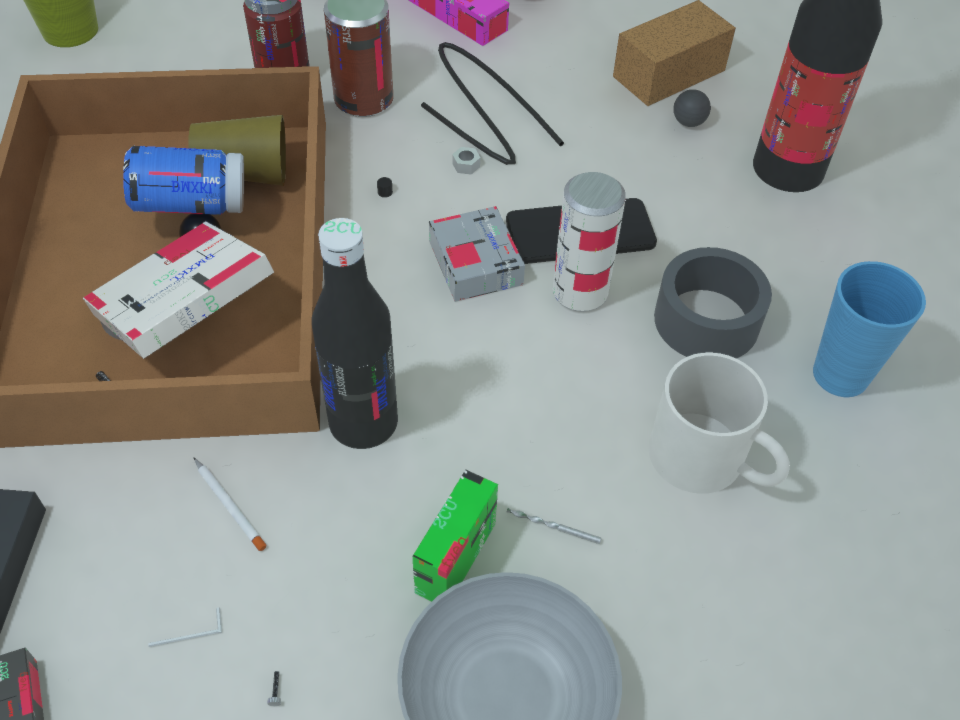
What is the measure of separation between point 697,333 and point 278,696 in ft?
1.517

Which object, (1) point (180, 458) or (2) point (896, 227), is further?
(2) point (896, 227)

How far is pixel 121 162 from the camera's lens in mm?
1093

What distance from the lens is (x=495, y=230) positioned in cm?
100.8

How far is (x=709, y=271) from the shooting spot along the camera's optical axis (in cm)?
98.6

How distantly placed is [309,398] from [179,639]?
0.692 ft

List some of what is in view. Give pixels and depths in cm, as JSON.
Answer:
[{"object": "jar", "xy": [183, 180], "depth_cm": 95.7}, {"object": "can", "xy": [587, 240], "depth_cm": 90.7}]

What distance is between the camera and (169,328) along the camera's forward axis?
33.99 inches

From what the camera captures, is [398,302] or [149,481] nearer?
[149,481]

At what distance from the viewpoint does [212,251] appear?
0.927m

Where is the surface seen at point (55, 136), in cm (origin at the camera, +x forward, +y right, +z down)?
(111.5, -45.1, -23.7)

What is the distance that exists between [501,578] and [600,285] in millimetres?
308

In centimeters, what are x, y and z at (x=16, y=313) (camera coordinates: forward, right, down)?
(96.9, -42.8, -4.3)

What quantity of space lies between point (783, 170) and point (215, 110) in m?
0.593

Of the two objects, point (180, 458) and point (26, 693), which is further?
point (180, 458)

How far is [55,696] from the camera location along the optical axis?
0.760 metres

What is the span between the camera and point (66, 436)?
2.883 feet

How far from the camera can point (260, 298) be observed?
98.6 cm
